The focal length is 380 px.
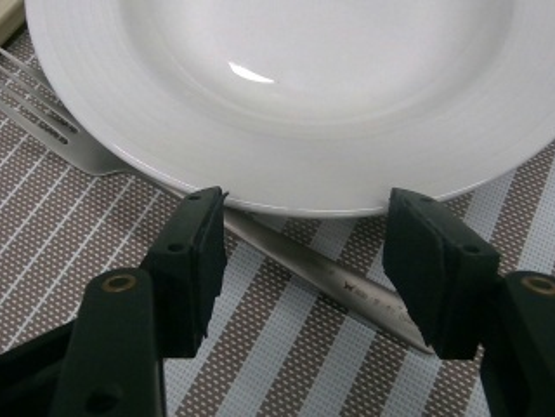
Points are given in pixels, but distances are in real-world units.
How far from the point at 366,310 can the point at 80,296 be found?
101 millimetres

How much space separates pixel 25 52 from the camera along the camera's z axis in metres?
0.168

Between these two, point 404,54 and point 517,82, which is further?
point 404,54

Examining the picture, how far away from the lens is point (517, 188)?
147 millimetres

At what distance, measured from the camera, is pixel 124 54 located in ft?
0.436

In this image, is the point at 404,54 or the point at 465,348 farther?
the point at 404,54

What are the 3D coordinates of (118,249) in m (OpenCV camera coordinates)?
(-0.059, 0.015, 0.139)

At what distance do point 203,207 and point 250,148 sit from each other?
0.133 ft

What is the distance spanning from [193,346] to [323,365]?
6.5cm

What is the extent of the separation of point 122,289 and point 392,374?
97 millimetres

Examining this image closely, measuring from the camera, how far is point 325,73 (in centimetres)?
15.7

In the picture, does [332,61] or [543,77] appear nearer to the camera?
[543,77]

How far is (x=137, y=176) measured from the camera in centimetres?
14.8

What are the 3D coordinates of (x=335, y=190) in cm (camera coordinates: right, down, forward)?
(1.7, -0.5, 11.2)

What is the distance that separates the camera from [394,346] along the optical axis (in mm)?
128

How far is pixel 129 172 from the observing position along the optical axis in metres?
0.148

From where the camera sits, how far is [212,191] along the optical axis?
104mm

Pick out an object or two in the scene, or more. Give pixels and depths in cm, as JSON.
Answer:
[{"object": "fork", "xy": [325, 278], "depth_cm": 13.1}]
